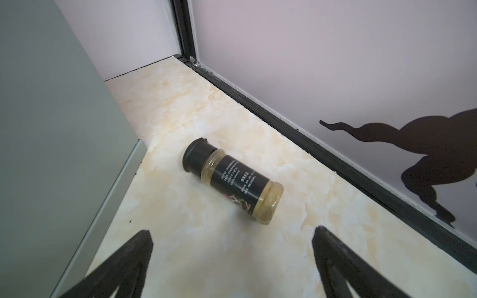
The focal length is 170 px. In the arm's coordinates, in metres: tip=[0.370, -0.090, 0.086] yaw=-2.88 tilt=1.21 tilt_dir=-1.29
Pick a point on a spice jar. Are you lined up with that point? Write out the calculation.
Spice jar: pixel (232, 177)
Going straight down, the gripper lands at: (234, 261)
Offset right in the image ≈ 0.001 m
Offset up in the image ≈ 0.058 m
Image right, in the arm's axes = (cos(yaw), sin(yaw)) = (cos(-2.88), sin(-2.88)) = (-0.966, -0.259)
Image up, in the arm's axes = (-sin(yaw), cos(yaw)) = (0.259, -0.966)
Move = offset right × image right + offset up × image up = 0.001 × (-0.966, -0.259) + 0.058 × (0.259, -0.966) = (0.014, -0.056) m
Target = tip + move = (0.370, -0.090) + (0.014, -0.056) = (0.384, -0.146) m
Length of the move = √(0.014² + (-0.056)²) = 0.058 m
Lined up (within 0.02 m)? 0.058 ≥ 0.02, so no
